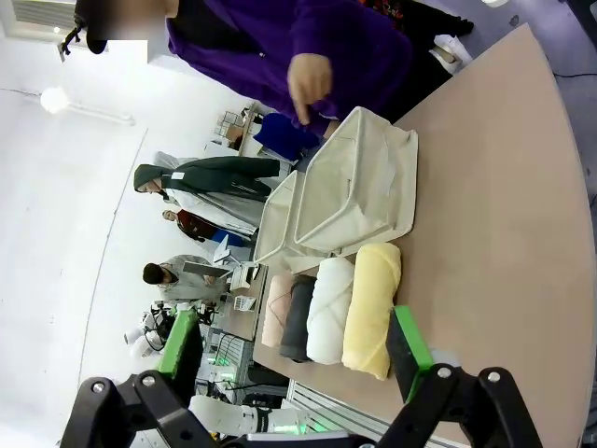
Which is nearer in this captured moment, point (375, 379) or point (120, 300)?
point (375, 379)

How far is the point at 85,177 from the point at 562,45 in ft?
20.77

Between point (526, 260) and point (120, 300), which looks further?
point (120, 300)

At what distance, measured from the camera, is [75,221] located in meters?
4.88

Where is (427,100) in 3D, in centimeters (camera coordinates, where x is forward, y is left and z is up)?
(61.9, -26.1, 26.7)

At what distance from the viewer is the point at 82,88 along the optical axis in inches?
150.00

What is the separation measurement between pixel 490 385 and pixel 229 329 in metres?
2.90

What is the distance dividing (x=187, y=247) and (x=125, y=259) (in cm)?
121.2

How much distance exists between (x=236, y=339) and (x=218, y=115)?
10.072 ft

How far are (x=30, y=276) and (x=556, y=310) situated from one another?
250.54 inches

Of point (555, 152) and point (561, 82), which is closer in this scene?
point (555, 152)

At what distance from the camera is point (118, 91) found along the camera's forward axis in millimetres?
3895

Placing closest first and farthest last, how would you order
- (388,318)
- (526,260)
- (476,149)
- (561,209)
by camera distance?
1. (561,209)
2. (526,260)
3. (476,149)
4. (388,318)

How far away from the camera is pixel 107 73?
11.904ft

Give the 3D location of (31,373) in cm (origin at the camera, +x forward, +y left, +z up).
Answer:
(394.8, 445.9, -236.4)

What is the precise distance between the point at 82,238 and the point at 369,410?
19.242ft

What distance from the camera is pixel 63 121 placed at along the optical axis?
187.07 inches

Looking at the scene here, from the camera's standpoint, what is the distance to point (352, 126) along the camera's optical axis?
65.8cm

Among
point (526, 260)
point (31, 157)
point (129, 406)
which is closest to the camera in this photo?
point (129, 406)

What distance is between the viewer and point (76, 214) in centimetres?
489.9

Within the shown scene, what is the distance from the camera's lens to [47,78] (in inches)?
141.86

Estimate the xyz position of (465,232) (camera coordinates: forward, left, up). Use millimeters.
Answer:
(450, -240, -2)

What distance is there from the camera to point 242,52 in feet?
2.59
